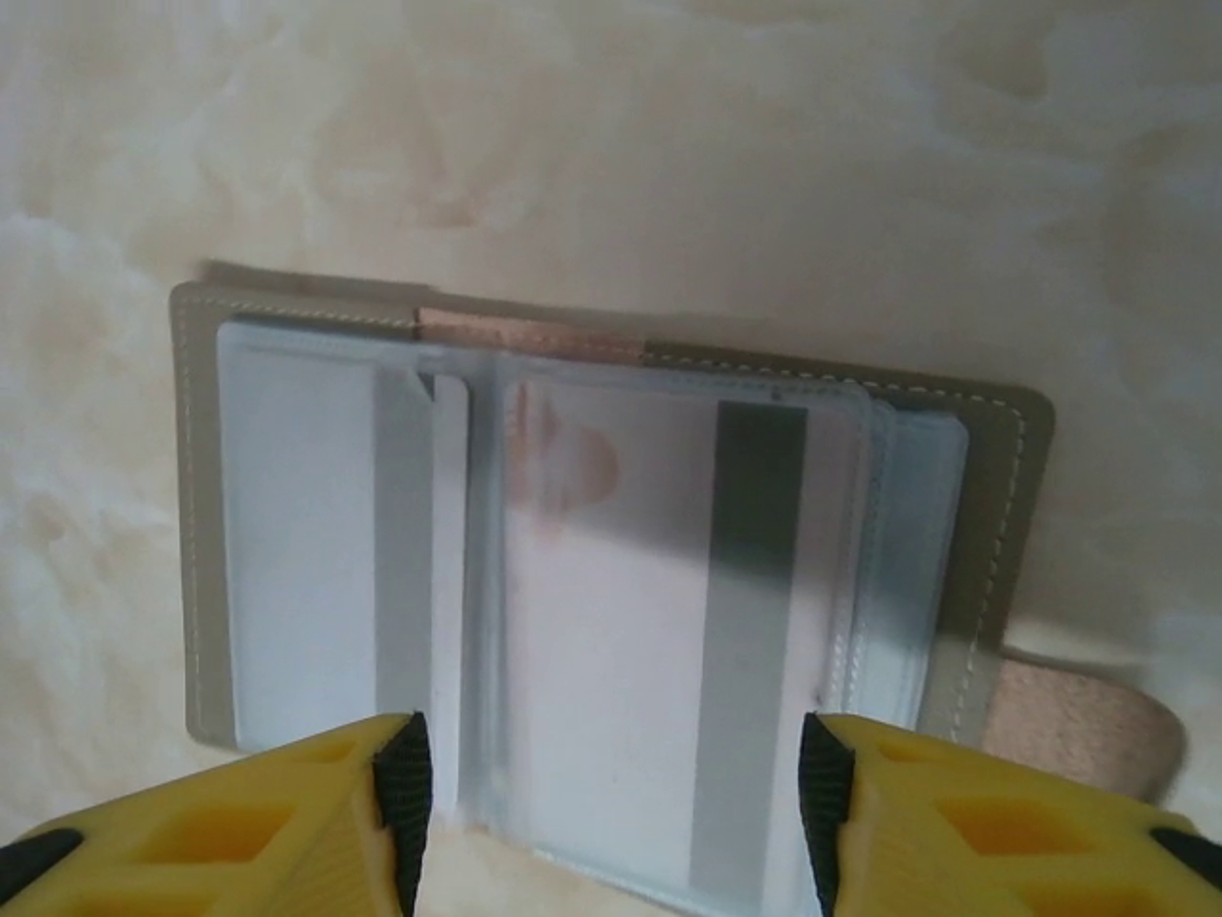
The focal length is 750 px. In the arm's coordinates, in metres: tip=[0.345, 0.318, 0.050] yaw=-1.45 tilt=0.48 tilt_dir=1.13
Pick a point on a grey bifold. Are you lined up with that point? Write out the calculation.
Grey bifold: at (197, 554)
Where the gripper would land: (688, 654)
Error right in the picture ≈ -0.118 m
Error up in the picture ≈ 0.000 m
Picture right, in the arm's axes = (cos(yaw), sin(yaw)) = (cos(-1.45), sin(-1.45)) = (0.121, -0.993)
Picture up, in the arm's axes = (-sin(yaw), cos(yaw)) = (0.993, 0.121)
Move = error right * picture right + error up * picture up = -0.118 * (0.121, -0.993) + 0.000 * (0.993, 0.121) = (-0.014, 0.117) m
Goal = tip + move = (0.345, 0.318) + (-0.014, 0.117) = (0.331, 0.435) m
Length of the move = sqrt((-0.014)^2 + 0.117^2) = 0.118 m
Lined up (within 0.02 m)? 0.118 >= 0.02, so no
